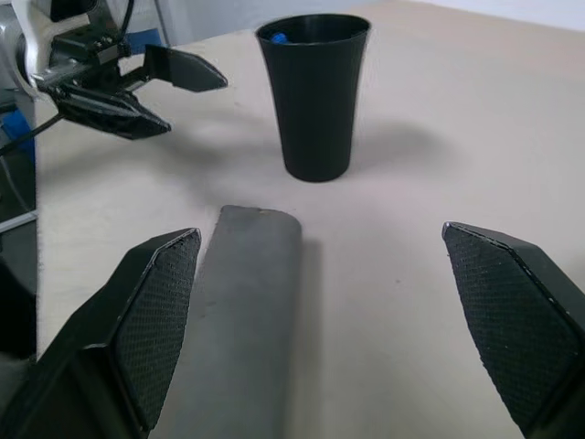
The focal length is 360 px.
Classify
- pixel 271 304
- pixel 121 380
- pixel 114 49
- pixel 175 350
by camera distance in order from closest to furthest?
pixel 121 380, pixel 175 350, pixel 271 304, pixel 114 49

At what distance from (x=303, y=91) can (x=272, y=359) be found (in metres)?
0.17

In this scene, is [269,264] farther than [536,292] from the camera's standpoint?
Yes

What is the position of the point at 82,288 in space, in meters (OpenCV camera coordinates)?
(-0.123, 0.041, 0.214)

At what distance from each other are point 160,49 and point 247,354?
0.23 meters

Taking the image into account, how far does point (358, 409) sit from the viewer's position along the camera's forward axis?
0.495 ft

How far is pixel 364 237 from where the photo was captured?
23.0 cm

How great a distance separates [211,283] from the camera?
0.17 metres

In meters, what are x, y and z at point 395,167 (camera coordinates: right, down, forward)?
(0.085, -0.041, 0.284)

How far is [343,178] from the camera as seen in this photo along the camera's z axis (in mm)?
280

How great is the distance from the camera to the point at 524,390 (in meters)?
0.07

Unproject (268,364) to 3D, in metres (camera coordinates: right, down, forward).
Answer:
(-0.008, 0.057, 0.141)

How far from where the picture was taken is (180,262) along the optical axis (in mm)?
88

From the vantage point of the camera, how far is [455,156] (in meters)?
0.29

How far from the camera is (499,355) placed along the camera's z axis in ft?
0.24

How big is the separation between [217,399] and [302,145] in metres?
0.18

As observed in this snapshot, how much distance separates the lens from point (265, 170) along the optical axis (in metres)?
0.30

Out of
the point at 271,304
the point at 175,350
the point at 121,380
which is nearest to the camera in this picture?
the point at 121,380

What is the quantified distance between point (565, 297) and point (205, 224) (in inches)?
8.44

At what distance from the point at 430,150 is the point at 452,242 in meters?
0.23

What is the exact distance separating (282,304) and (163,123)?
0.14 m

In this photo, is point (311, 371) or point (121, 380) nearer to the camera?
point (121, 380)

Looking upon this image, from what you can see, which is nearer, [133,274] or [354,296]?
[133,274]
